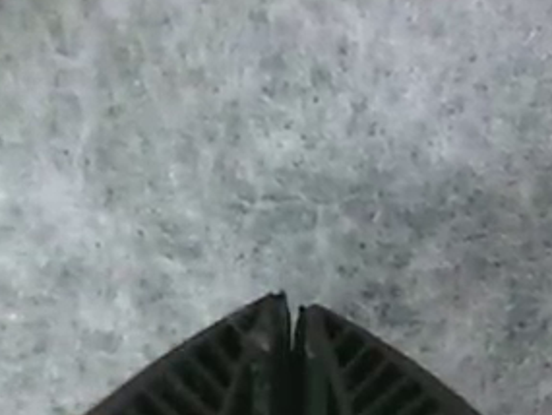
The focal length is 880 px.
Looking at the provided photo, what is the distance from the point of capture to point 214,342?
11.4 cm

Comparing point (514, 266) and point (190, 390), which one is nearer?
point (190, 390)

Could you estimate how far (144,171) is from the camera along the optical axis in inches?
5.05

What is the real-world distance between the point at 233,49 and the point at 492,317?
0.187 ft

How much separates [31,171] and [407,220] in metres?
0.055

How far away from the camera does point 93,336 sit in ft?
0.433

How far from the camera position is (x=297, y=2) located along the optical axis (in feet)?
0.414

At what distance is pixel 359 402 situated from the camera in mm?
106

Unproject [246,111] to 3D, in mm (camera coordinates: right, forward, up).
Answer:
(-4, 128, 14)

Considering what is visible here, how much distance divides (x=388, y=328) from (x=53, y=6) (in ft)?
0.222

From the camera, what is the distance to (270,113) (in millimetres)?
128

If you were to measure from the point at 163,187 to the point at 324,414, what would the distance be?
0.040 m

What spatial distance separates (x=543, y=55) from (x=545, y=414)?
57 mm

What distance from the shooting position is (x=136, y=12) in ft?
0.408

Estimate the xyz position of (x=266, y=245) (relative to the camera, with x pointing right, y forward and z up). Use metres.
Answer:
(-0.001, 0.131, -0.006)

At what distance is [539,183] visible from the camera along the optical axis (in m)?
0.133

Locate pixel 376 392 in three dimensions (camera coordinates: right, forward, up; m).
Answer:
(0.012, 0.108, -0.023)

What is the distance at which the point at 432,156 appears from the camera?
13.1 centimetres

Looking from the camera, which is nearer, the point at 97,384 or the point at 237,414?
the point at 237,414

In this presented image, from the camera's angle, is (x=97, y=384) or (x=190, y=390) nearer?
(x=190, y=390)

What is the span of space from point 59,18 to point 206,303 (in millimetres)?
46
